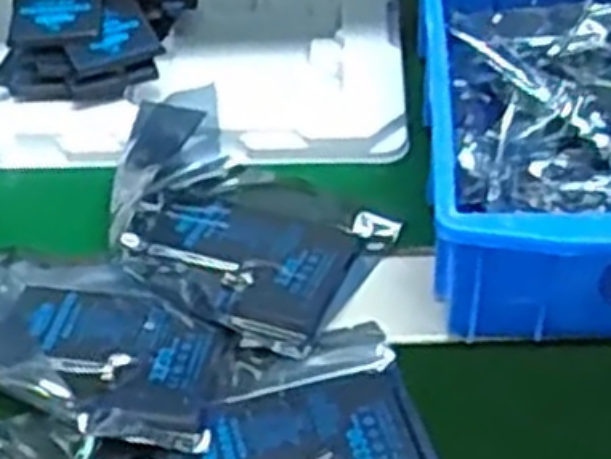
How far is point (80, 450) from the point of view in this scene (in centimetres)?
35.8

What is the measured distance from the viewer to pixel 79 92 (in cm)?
46.0

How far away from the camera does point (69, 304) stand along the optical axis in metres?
0.40

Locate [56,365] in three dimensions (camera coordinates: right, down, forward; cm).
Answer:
(-8.4, 4.6, 38.0)

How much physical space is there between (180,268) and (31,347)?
60 millimetres

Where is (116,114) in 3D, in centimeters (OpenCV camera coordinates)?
(-7.8, -4.7, 46.8)

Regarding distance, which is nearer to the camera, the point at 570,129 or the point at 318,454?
the point at 318,454

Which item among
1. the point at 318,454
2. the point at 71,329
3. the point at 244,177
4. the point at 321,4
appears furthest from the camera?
the point at 321,4

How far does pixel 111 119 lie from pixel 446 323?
169 mm

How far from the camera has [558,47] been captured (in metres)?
0.44

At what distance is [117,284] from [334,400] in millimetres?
94

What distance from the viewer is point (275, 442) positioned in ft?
1.17

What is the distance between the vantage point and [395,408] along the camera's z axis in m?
0.37

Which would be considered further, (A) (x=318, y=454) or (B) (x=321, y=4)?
(B) (x=321, y=4)

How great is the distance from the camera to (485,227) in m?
0.34

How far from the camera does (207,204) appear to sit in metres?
0.44

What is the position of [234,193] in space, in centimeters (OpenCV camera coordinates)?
(-2.8, -1.4, 44.8)

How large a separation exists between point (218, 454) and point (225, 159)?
144 mm

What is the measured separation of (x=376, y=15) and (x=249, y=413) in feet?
0.73

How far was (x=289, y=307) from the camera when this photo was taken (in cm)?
39.8

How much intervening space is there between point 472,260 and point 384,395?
5.6 centimetres

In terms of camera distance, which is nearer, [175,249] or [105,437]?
[105,437]

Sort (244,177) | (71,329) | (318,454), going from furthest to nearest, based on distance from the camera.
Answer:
(244,177) → (71,329) → (318,454)
